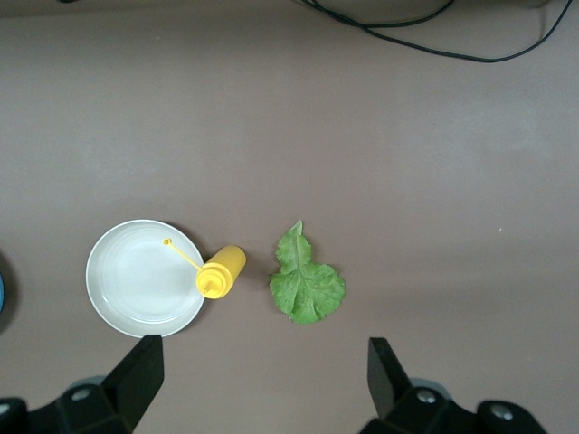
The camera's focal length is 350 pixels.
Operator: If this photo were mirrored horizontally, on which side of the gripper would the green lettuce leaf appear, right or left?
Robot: left
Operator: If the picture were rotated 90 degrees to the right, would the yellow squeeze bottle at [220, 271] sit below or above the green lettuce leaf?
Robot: above
